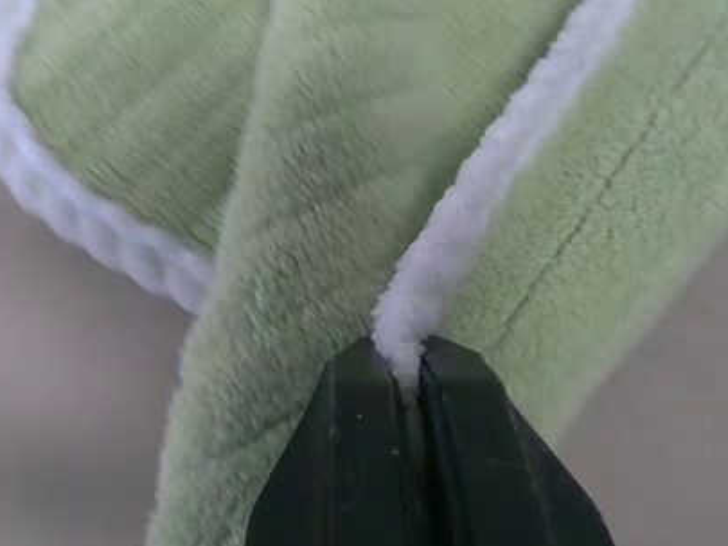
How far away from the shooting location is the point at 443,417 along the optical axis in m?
0.071

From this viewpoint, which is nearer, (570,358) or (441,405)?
(441,405)

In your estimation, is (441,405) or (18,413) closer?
(441,405)

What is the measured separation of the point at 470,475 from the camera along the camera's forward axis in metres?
0.064

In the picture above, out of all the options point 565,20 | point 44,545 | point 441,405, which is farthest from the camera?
point 565,20

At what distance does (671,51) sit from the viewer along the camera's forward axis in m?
0.118

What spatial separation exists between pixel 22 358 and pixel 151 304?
2.2cm

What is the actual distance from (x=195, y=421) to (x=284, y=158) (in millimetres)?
38

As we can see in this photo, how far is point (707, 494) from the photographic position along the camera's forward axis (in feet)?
0.376

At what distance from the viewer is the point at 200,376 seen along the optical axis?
0.092 m

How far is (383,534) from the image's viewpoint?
0.059 metres

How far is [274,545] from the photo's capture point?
6.0cm

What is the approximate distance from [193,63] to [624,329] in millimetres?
80

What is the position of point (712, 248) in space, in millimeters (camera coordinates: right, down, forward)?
(57, -4, 118)

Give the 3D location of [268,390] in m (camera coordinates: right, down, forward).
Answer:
(-0.012, 0.015, 0.088)

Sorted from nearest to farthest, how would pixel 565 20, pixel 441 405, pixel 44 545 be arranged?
1. pixel 441 405
2. pixel 44 545
3. pixel 565 20

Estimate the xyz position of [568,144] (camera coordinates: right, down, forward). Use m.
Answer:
(0.031, -0.019, 0.110)

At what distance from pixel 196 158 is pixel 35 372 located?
0.137ft

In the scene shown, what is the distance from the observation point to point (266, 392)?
8.8 cm

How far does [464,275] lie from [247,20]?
0.057m

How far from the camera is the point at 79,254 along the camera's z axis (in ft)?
0.376

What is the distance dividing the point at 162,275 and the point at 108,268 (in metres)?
0.011
